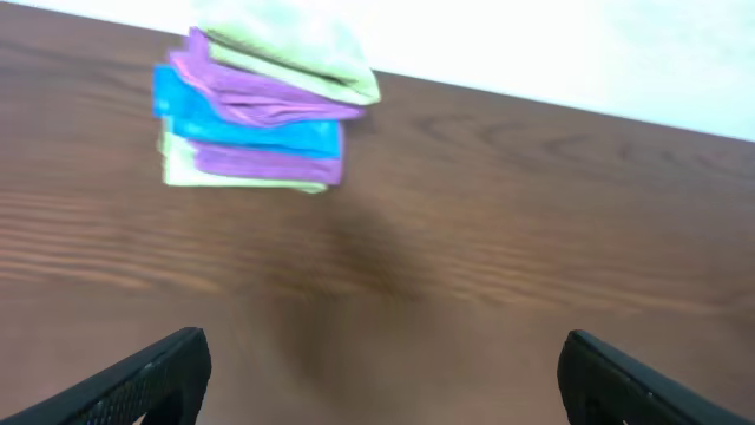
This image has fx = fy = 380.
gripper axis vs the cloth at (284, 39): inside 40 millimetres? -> no
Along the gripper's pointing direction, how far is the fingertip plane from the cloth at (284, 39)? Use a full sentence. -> The along-axis distance from the fingertips to the cloth at (284, 39) works out to 29.9 centimetres.
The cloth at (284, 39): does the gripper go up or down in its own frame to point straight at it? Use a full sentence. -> In gripper coordinates, the vertical direction toward the cloth at (284, 39) is up.
